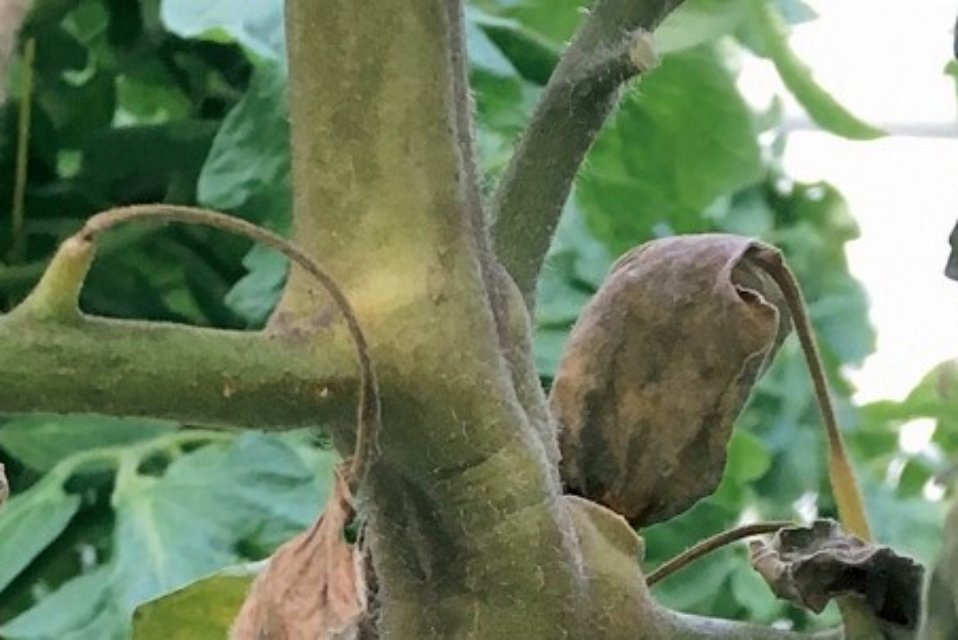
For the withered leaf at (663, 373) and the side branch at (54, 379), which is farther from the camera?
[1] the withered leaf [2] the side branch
1
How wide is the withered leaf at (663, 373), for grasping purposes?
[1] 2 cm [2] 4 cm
1
